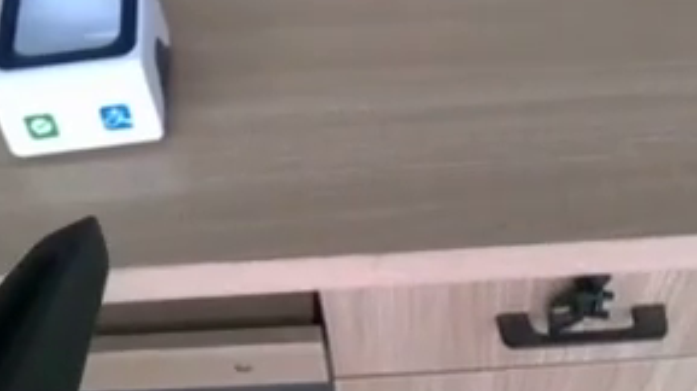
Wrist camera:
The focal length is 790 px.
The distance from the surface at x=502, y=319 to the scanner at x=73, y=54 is 307 mm.
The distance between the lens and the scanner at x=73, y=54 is 472 mm.
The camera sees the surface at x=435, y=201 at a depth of 458 mm.
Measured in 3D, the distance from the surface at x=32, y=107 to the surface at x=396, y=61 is 235 mm.
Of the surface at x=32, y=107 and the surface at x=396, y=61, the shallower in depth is the surface at x=32, y=107.
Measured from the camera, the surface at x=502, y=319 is 499 mm away.
